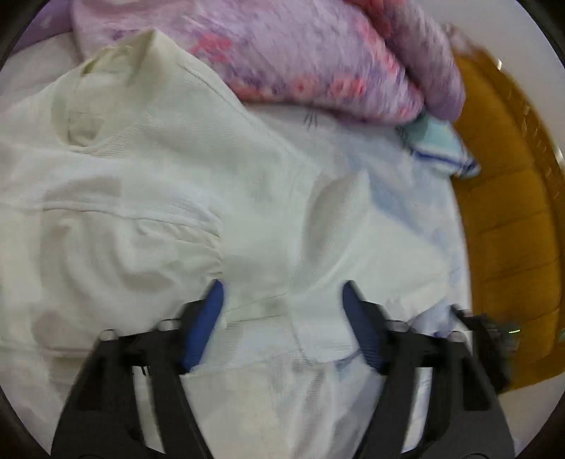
Operator: please estimate depth for the teal striped pillow @ column 438, row 145
Robot: 48.6 cm
Operator: How far is the point at column 110, row 164 from me, looking through this camera?
Robot: 13.4 cm
Operator: Say the depth of the large cream garment @ column 148, row 170.
Robot: 15.1 cm
Operator: I'd like to know which is nearer the camera: the point at column 311, row 383 or the point at column 264, row 405.
Robot: the point at column 264, row 405
Operator: Is the point at column 283, row 185 nearer to the camera than the point at column 286, row 407, or the other way round?
Robot: the point at column 286, row 407
Operator: How far does the camera sit from the point at column 172, row 279?
Robot: 15.2 cm
Operator: Say the depth of the point at column 361, row 55.
Robot: 20.3 cm
Operator: Not the pixel distance, the real one: how far is the large cream garment @ column 148, row 170 from the point at column 286, row 407?
Robot: 24.8 cm
